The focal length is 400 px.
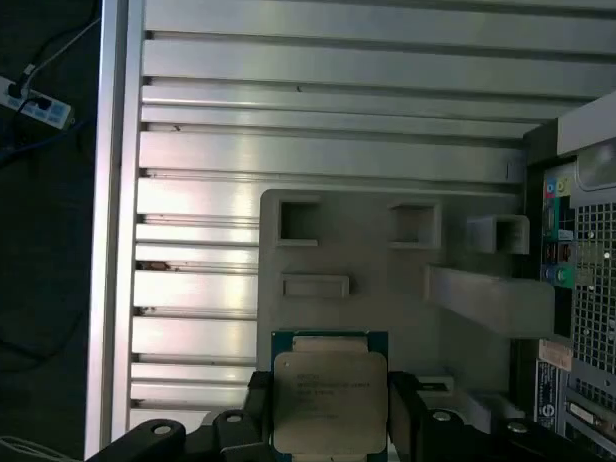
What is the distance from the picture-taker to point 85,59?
3.710 feet

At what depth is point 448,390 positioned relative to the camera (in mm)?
310

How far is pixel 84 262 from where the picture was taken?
1117mm

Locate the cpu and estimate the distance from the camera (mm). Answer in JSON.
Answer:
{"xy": [329, 391], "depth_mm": 146}

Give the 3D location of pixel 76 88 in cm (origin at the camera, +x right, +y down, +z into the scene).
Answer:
(-66.5, -41.0, 112.7)

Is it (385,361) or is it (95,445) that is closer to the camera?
(385,361)

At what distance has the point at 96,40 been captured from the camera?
113.4cm

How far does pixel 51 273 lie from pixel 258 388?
3.982 feet

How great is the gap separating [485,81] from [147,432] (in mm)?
363

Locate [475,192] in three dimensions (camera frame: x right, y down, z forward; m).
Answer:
(0.146, -0.033, 0.344)

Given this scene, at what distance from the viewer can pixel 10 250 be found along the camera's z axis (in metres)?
1.113

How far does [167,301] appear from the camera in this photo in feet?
1.101

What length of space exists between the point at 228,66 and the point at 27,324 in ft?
3.753

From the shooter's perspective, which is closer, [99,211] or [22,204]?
[99,211]

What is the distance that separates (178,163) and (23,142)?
1058 millimetres

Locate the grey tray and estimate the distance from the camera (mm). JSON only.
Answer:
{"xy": [372, 254], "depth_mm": 334}

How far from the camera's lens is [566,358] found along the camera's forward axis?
29.2 centimetres

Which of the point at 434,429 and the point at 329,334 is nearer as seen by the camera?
the point at 434,429

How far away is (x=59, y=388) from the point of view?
1117 millimetres
